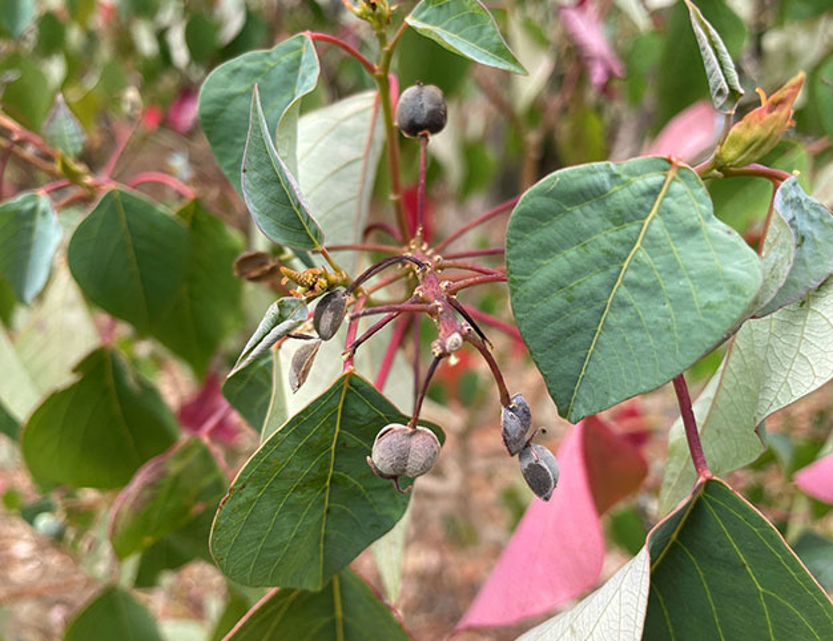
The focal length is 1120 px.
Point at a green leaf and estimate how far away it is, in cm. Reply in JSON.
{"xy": [622, 278], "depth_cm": 14.5}
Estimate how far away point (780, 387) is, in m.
0.161
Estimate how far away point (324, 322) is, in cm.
14.7
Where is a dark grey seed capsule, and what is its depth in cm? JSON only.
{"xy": [403, 451], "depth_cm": 14.8}
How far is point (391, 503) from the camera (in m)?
0.169
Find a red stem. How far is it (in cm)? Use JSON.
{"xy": [691, 428], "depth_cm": 16.8}
